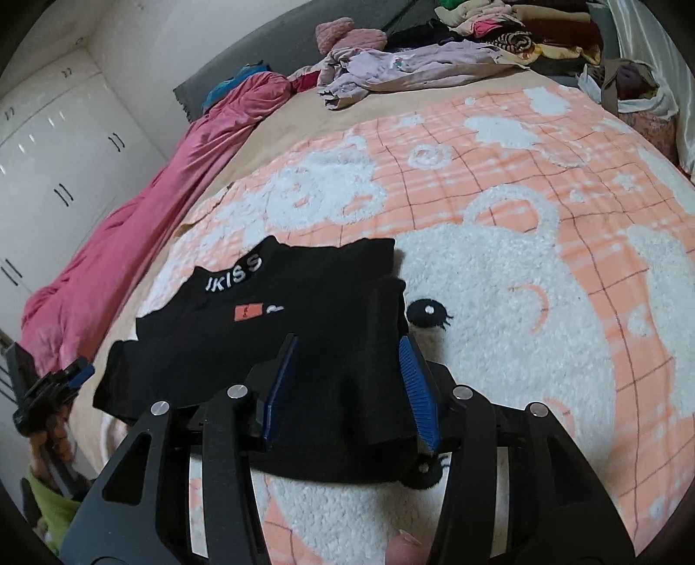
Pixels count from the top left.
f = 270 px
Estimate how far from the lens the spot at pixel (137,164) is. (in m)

1.898

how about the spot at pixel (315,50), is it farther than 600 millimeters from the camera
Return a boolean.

True

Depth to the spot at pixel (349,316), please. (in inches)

7.1

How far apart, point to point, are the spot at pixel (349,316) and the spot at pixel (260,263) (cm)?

16.1

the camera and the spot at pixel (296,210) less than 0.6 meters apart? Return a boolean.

True

